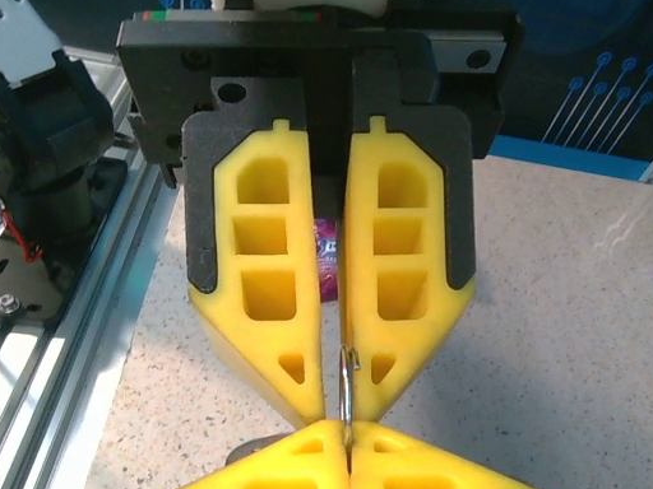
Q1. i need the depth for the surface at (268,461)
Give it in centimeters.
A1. about 7.3 centimeters

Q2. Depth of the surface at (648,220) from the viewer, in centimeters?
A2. about 63.3 centimeters

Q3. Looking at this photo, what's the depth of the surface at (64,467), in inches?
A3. about 12.4 inches

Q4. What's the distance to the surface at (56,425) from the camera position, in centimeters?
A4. about 33.1 centimeters

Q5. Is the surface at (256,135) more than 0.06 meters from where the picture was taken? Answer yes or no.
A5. yes

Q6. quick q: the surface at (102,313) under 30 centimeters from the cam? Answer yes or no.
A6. no

